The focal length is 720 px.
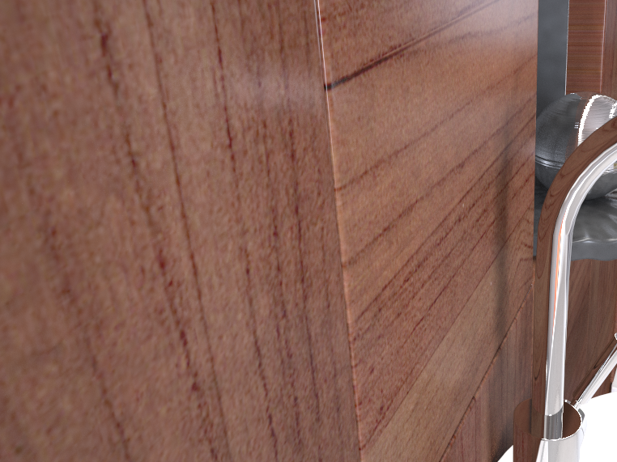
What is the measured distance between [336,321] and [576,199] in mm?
169

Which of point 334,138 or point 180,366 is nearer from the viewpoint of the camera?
point 180,366

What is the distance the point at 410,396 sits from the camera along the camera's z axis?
362 mm

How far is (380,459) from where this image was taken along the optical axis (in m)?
0.34

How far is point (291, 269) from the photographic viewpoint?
0.80 ft

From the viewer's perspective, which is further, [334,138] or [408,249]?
[408,249]

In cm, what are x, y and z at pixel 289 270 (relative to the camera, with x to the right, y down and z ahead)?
(-1, 1, 24)

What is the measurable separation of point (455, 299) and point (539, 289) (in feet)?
0.16

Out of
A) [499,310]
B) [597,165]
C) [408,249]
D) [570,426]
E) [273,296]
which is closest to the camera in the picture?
[273,296]

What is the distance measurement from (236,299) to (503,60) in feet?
0.95

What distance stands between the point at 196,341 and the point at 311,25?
0.11m

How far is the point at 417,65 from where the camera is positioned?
317mm

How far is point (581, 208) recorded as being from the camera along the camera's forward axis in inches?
26.1

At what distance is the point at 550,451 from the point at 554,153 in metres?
0.30

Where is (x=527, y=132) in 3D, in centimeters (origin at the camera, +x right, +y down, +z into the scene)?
(16, -7, 51)

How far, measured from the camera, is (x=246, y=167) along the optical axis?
212 mm

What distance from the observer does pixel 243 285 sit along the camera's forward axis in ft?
0.72

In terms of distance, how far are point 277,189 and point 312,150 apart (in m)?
0.02

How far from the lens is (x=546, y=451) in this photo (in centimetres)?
43

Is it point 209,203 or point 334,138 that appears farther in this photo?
point 334,138

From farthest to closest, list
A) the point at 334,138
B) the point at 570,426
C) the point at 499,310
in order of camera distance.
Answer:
the point at 499,310 → the point at 570,426 → the point at 334,138

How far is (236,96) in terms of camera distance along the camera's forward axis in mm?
203

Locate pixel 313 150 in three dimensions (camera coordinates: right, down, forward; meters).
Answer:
(0.00, -0.03, 0.25)
